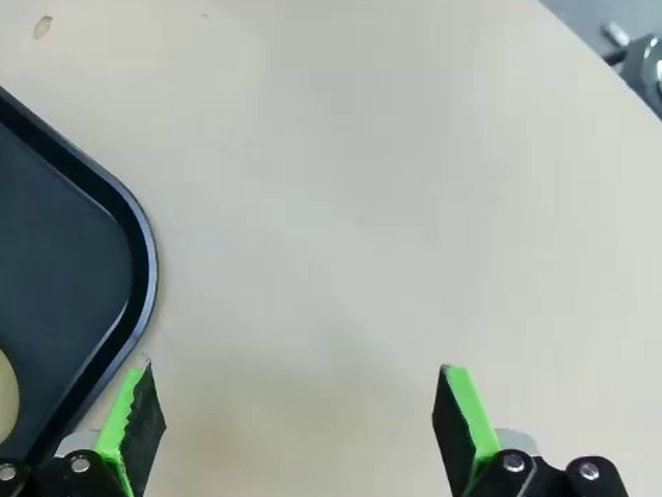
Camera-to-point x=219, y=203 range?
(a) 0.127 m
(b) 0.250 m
b
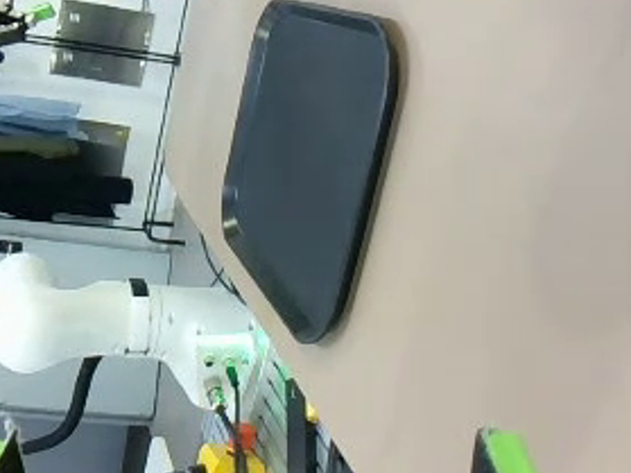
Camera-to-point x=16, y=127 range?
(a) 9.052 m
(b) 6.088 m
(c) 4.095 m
c
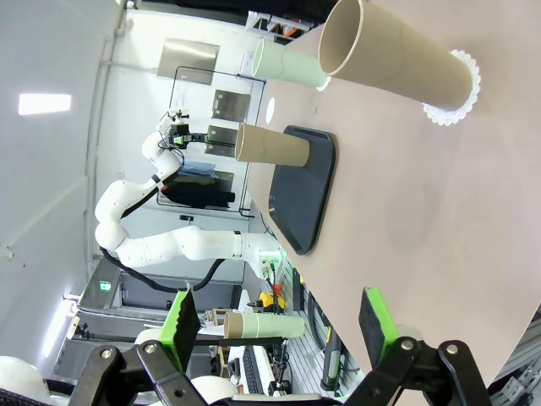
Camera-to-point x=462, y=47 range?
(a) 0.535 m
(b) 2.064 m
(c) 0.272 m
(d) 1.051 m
c
